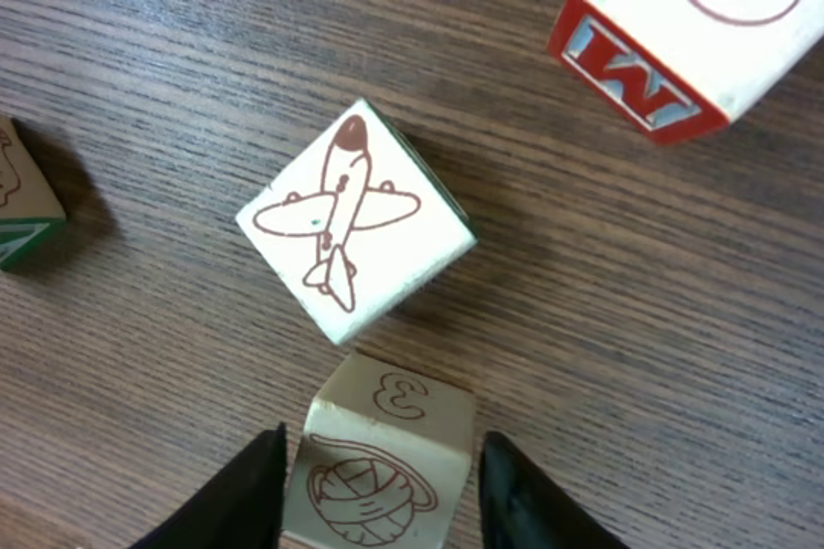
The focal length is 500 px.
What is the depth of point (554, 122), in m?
0.10
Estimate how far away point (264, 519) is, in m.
0.08
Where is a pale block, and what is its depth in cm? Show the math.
Location: (382, 465)
Edges: (303, 439), (461, 491)
Size in pixels = √((461 − 303)² + (491 − 439)²) = 166 px
Actual size ≈ 2.9 cm
Depth = focal length × actual size / size in pixels = 500 × 2.9 / 166 = 8.7 cm
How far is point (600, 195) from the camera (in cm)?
10.2
